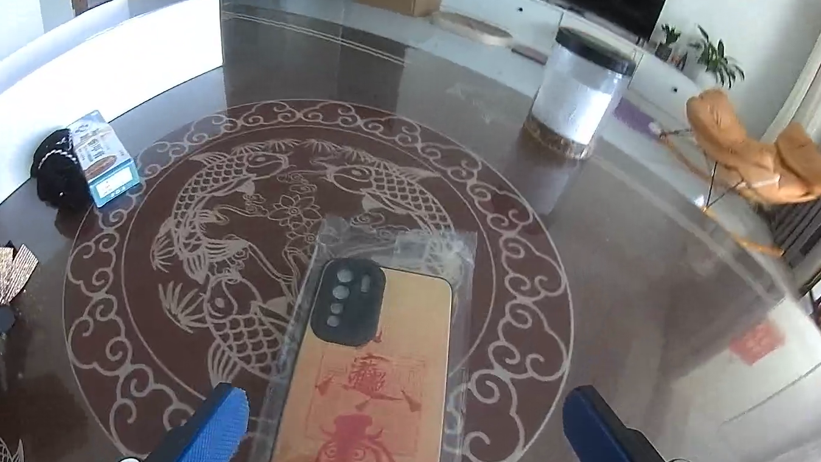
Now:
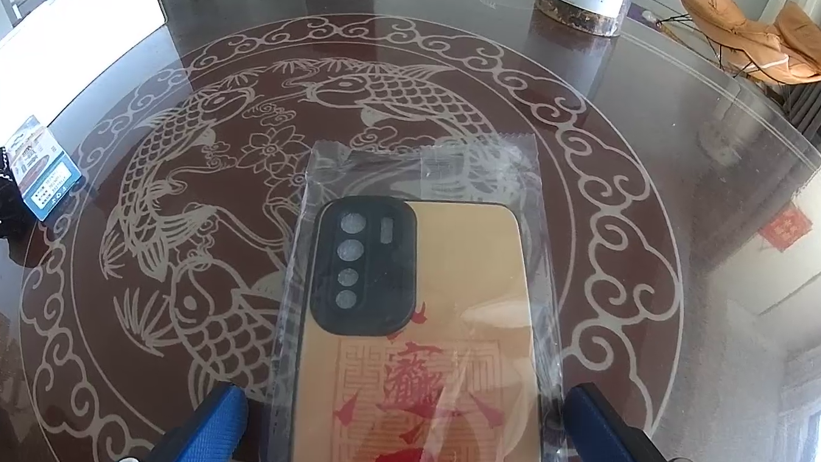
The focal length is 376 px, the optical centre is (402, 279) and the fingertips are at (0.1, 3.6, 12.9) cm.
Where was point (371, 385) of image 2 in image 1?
[341, 373]
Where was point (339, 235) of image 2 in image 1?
[335, 282]
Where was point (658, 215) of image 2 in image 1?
[565, 308]
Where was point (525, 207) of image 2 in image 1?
[459, 287]
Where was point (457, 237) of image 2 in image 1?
[410, 296]
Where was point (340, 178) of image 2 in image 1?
[339, 243]
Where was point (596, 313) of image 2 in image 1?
[492, 366]
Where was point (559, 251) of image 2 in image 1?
[476, 320]
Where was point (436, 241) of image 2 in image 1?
[396, 296]
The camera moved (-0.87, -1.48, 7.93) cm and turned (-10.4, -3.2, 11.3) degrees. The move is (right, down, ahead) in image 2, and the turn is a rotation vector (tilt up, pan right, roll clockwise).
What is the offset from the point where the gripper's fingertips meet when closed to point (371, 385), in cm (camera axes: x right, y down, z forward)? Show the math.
In image 1: (341, 373)
Lens distortion: small
With the camera's turn undone = (341, 373) rotated by (10.4, 3.2, -11.3) degrees = (376, 311)
Shift in y = 311 - 385 = -74 px
Pixels from centre = 311 - 279 = 32 px
Depth = (focal length * move down - pixels from centre * move ahead) / shift = (376 * (-1.48) - 32 * 7.93) / (-74) = (-556.48 - 253.76) / (-74) = -810.24 / (-74) = 10.9 cm
Right of the camera = (x - centre x) * depth / focal length = (371 - 402) * 10.9 / 376 = -0.9 cm
Down from the camera = (y - centre y) * depth / focal length = (385 - 279) * 10.9 / 376 = 3.1 cm
Offset = (right, down, depth) - fingertips = (-0.9, 3.1, 10.9) - (0.1, 3.6, 12.9) = (-1.0, -0.5, -2.0) cm
If I closed now, would that point be between the fingertips? yes
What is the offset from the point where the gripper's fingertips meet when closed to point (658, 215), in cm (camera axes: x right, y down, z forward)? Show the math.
In image 1: (565, 308)
Lens distortion: too large to triangulate
Depth: about 16.8 cm
Right of the camera: about 14.0 cm
Down from the camera: about -3.5 cm
Offset = (right, down, depth) - fingertips = (14.0, -3.5, 16.8) - (0.1, 3.6, 12.9) = (13.9, -7.1, 3.9) cm
If I closed now, would that point be between the fingertips? no
